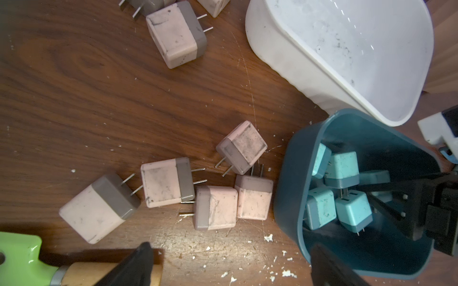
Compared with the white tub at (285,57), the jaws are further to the left in the image.
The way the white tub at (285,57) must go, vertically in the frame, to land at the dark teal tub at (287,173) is down.
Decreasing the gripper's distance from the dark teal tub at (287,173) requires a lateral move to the right.
